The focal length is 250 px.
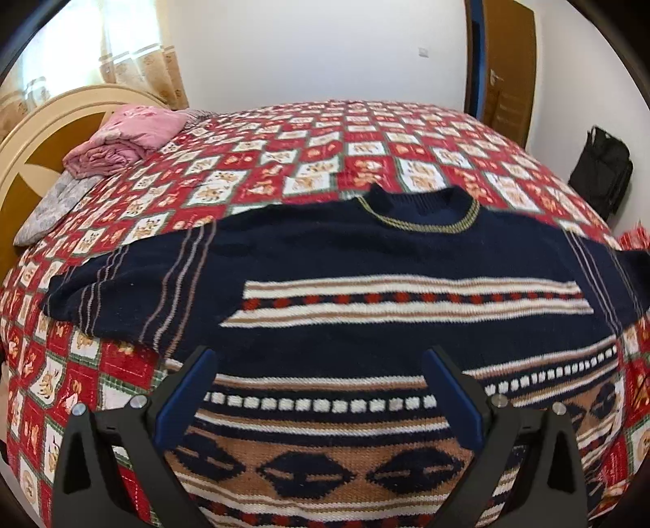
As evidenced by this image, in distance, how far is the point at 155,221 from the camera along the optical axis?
1.119ft

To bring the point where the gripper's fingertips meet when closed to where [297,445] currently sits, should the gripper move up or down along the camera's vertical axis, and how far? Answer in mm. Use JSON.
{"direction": "down", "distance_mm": 76}

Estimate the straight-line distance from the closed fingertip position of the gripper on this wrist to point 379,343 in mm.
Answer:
65

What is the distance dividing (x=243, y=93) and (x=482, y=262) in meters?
2.14

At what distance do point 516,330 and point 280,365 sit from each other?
7.98 inches

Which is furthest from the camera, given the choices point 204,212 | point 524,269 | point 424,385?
point 204,212

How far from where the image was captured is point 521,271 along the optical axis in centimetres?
20.0

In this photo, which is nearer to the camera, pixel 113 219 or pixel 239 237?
pixel 239 237

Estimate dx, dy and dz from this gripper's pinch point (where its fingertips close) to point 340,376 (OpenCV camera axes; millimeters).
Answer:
(16, 34, 32)

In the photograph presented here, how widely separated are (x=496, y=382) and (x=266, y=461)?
6.90 inches

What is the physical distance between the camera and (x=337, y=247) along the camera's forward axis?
0.24 meters

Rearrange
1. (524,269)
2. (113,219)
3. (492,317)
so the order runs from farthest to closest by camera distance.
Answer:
(113,219), (524,269), (492,317)

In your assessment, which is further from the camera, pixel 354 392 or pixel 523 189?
pixel 523 189

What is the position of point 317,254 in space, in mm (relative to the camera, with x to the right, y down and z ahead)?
(0, -21, 235)

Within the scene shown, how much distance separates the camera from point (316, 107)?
0.97m

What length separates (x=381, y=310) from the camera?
0.625 feet

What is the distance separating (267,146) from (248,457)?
2.040 feet

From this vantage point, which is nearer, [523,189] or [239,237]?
[239,237]

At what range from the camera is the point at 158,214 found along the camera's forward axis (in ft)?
1.17

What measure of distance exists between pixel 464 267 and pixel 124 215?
1.908 feet

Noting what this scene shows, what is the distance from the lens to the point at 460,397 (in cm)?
6.9

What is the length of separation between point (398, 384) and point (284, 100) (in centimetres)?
215.6

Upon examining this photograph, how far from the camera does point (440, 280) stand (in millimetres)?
203

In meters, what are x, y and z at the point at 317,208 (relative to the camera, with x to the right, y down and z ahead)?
(-0.001, -0.077, 0.275)

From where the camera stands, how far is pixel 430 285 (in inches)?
7.91

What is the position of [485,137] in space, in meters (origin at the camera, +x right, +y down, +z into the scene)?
(0.556, -0.463, 0.587)

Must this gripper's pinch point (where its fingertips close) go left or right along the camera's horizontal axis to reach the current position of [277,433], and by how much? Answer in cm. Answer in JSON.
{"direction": "left", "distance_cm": 2.7}
